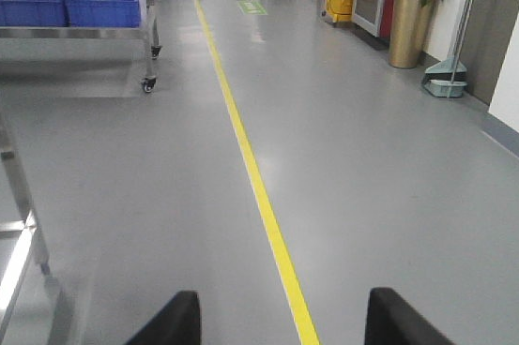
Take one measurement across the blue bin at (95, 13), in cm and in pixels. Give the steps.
Actual size ≈ 40.3 cm
Endpoints: (68, 13), (139, 13)
Apparent size = 139 − 68 = 71 px
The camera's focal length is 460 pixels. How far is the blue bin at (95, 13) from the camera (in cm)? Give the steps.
Distance from the camera = focal length × actual size / apparent size = 460 × 40.3 / 71 = 261.1 cm
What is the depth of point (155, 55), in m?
3.62
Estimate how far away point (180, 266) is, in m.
1.63
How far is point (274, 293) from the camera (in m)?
1.54
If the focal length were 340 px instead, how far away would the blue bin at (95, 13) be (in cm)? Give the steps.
Distance from the camera = focal length × actual size / apparent size = 340 × 40.3 / 71 = 193.0 cm
